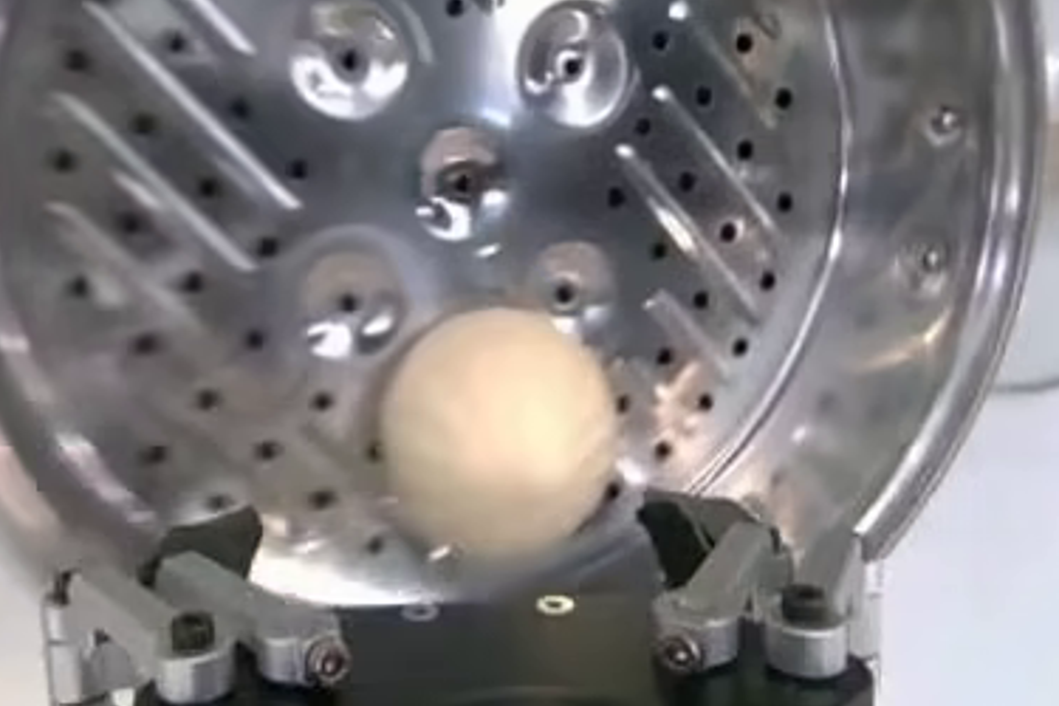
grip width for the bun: 7 centimetres
